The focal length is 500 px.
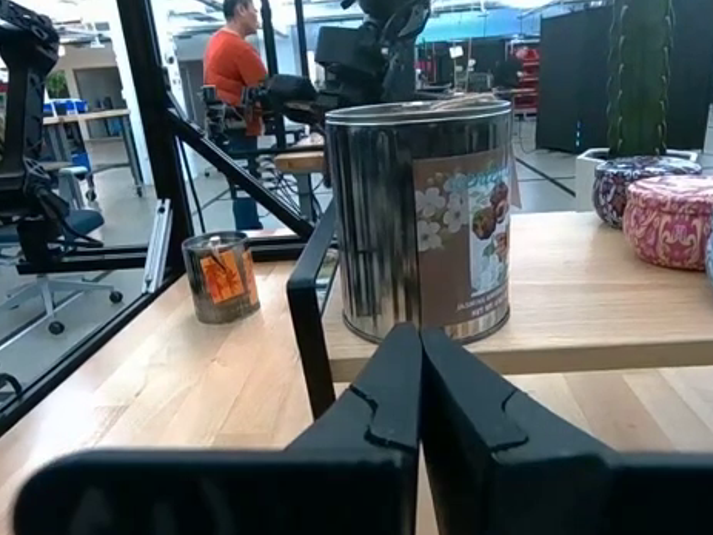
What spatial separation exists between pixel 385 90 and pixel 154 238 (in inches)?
16.85

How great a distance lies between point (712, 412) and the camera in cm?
36.5

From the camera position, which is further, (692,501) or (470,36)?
(470,36)

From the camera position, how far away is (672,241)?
0.804ft

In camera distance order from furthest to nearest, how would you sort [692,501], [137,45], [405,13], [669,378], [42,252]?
1. [42,252]
2. [137,45]
3. [405,13]
4. [669,378]
5. [692,501]

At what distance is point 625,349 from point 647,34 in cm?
52.5

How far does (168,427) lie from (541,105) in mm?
4874

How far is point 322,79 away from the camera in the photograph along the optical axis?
1.623ft

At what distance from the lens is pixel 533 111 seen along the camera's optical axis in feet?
15.291

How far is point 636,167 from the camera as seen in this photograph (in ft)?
1.082

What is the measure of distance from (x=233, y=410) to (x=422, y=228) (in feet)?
0.986

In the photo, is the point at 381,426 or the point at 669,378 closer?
the point at 381,426

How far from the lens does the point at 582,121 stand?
4456 mm

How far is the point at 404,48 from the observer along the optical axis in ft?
1.505

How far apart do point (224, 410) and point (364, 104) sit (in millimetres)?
306

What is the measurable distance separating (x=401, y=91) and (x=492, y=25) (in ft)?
13.579

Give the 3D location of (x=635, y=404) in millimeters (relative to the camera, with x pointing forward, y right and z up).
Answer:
(382, 219, -107)

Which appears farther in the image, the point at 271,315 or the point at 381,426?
the point at 271,315

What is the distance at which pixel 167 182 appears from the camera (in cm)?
73.4

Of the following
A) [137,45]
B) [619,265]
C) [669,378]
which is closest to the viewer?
[619,265]

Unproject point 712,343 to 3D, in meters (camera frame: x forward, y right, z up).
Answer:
(0.182, 0.134, -0.028)

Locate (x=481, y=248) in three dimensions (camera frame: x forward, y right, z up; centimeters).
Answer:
(18.4, 4.6, 0.7)

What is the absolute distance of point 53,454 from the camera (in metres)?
0.385
